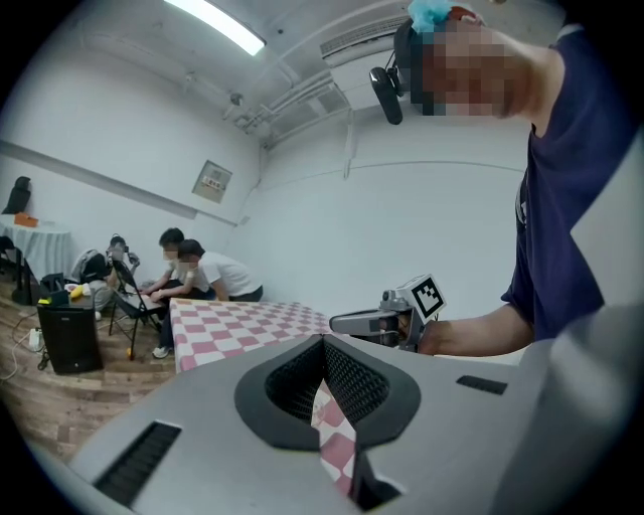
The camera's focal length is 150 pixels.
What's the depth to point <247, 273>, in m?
1.293 metres

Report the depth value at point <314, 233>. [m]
1.424 metres

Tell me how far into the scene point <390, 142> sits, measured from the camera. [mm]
1172 millimetres

